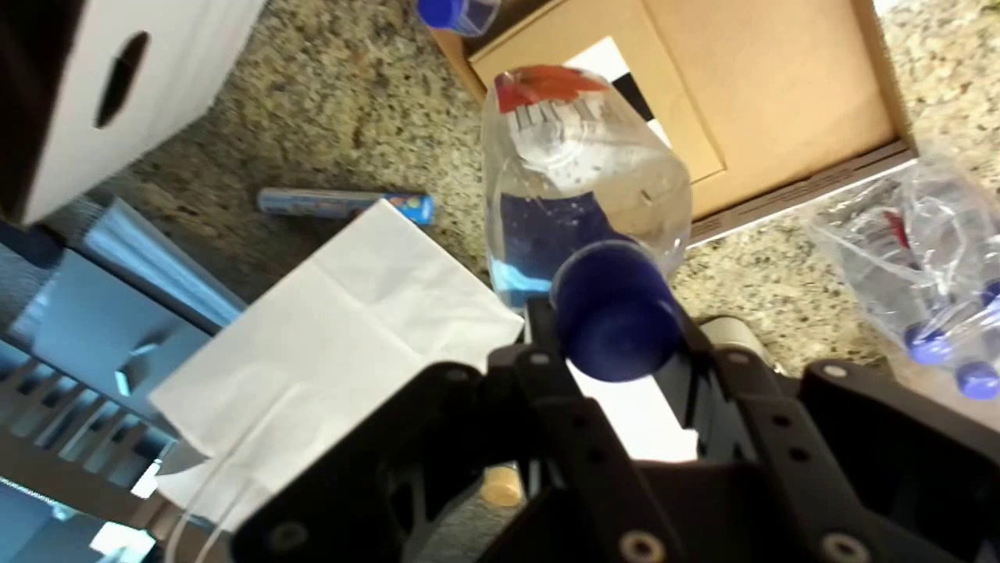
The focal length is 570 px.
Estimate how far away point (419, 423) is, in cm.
10.4
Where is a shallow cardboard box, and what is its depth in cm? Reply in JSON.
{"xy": [789, 86], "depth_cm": 53.5}
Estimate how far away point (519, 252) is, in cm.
18.9
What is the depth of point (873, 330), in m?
0.692
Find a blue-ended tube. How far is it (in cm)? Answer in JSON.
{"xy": [335, 205], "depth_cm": 70.2}
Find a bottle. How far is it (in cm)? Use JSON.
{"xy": [587, 171], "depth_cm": 18.7}
